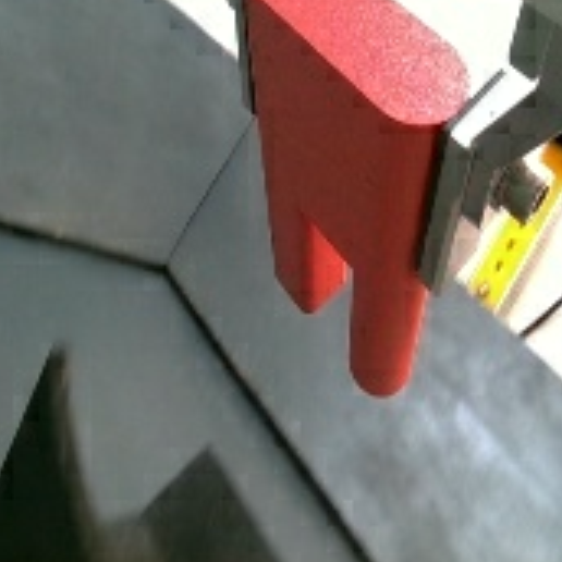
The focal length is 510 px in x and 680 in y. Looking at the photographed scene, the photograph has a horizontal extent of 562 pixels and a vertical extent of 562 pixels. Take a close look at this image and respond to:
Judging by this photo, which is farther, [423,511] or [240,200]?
[240,200]

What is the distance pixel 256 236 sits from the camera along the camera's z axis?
0.495 m

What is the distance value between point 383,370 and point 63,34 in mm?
336

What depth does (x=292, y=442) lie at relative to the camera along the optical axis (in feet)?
1.245

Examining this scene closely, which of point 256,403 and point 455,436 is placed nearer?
point 455,436

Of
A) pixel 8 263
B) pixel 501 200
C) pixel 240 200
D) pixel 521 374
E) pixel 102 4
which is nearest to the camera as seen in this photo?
pixel 501 200

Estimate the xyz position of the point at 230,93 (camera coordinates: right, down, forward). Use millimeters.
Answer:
(-55, -157, 572)

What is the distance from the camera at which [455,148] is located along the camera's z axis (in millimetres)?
135

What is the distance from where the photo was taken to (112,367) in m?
0.334

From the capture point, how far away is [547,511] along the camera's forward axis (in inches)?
13.53

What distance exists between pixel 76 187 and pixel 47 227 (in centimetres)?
3.6

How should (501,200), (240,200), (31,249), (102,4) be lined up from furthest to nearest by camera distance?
1. (240,200)
2. (102,4)
3. (31,249)
4. (501,200)

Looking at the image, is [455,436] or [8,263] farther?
[455,436]

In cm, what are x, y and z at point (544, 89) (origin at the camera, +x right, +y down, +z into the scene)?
(6.4, -3.5, 11.9)

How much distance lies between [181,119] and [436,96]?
400 mm

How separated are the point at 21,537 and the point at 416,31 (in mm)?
175

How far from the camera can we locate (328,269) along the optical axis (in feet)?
0.843

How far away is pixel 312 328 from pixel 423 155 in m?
0.296

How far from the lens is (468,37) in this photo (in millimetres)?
584

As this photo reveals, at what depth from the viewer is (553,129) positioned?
12.3 cm

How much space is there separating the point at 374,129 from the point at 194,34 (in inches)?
17.13

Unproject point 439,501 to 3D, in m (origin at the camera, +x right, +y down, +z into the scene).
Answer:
(0.111, 0.115, 0.351)

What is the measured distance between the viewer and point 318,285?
0.259 meters
